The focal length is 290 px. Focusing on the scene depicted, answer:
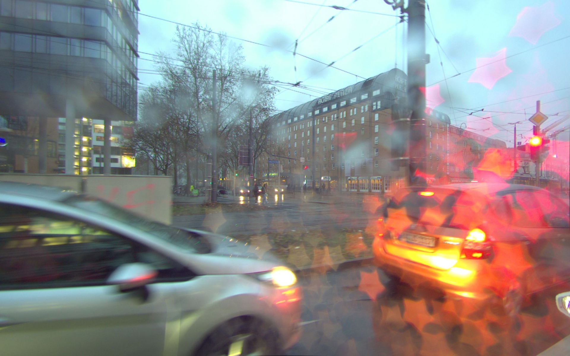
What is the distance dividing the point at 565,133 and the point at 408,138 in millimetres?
7933

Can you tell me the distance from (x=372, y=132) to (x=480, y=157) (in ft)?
205

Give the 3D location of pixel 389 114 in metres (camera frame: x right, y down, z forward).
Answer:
(2.55, -1.56, 7.29)

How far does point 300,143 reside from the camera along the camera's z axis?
22.2 metres

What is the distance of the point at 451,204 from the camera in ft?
12.9

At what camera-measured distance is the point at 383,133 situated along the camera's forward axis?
736 cm

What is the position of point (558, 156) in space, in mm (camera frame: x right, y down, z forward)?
(9945, -822, 10714)

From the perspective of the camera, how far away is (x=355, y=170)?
71.1 meters

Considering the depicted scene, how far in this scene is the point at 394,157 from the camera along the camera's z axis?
7263mm

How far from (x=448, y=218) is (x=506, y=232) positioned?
613mm

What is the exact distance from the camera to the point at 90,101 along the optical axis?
105 ft

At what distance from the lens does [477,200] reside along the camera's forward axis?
3.22 m

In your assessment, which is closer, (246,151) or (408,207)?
(408,207)

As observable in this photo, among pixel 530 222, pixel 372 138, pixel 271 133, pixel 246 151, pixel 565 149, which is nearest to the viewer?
pixel 530 222

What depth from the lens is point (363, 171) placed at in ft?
245

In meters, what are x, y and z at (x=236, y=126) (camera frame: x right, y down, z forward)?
(-5.84, -5.99, 33.80)

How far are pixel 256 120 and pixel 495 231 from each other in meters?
36.9

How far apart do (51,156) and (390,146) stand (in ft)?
237

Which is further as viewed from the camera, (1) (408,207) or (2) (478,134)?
(2) (478,134)

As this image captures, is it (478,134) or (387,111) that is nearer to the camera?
(387,111)

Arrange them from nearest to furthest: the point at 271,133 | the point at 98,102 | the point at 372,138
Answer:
the point at 98,102
the point at 271,133
the point at 372,138

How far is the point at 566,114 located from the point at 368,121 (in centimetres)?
6451

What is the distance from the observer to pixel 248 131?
3918cm
